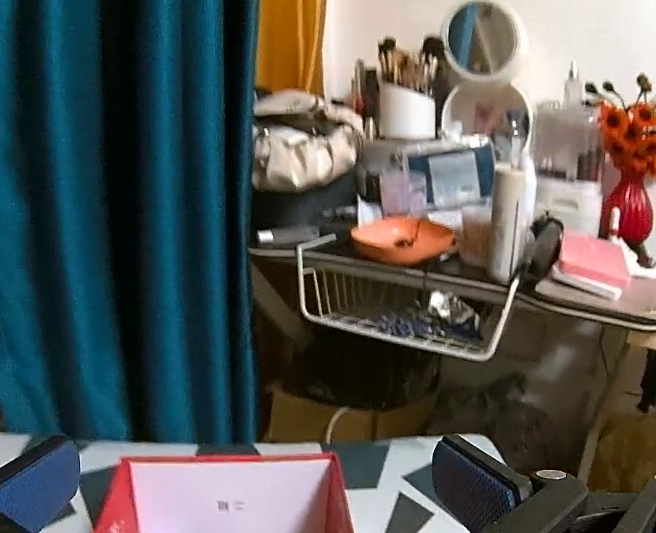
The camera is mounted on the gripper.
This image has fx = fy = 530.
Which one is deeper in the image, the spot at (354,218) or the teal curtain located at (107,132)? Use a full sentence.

For the teal curtain located at (107,132) versus the spot at (354,218), the deeper object is the spot at (354,218).

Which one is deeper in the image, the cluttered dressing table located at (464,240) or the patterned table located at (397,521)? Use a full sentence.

For the patterned table located at (397,521) versus the cluttered dressing table located at (464,240), the deeper object is the cluttered dressing table.

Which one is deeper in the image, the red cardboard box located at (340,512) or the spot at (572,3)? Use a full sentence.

For the spot at (572,3) versus the red cardboard box located at (340,512), the deeper object is the spot at (572,3).

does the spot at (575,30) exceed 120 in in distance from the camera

no

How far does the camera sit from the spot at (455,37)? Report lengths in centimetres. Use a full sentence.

The distance from the camera to the spot at (455,37) is 123.7 cm.

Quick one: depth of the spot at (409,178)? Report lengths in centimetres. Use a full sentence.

The camera sees the spot at (409,178) at a depth of 99.6 cm.

